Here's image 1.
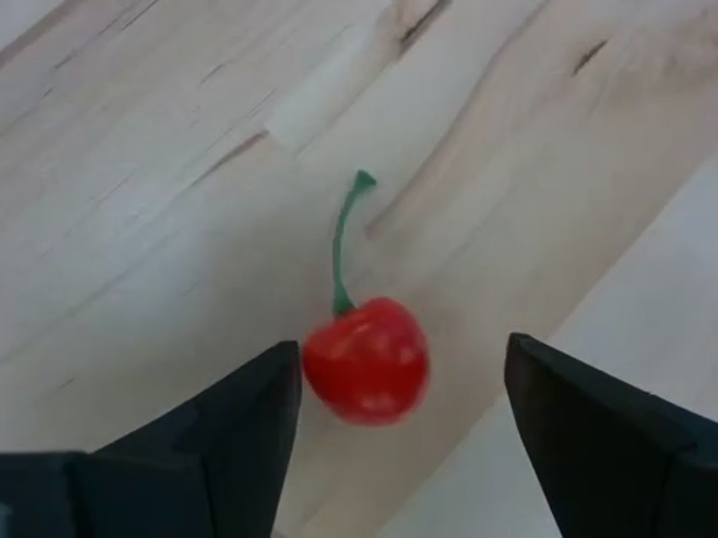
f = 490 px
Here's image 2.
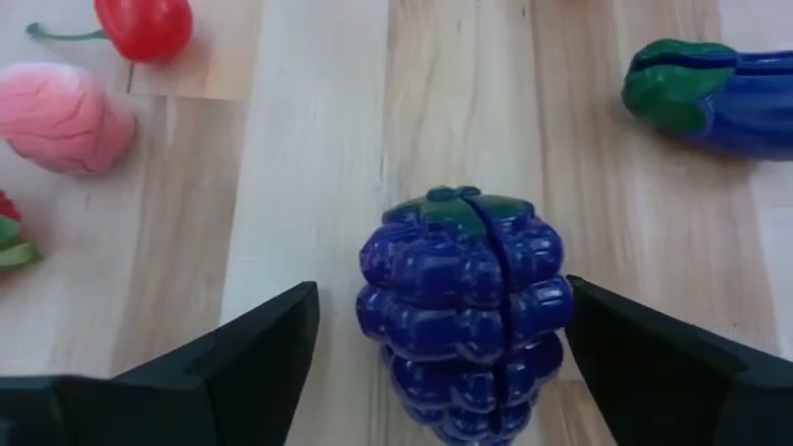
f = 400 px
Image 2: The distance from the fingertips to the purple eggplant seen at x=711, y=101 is 10.2 cm.
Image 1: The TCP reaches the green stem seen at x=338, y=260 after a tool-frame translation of 1.4 cm left, 2.1 cm up and 0.7 cm forward.
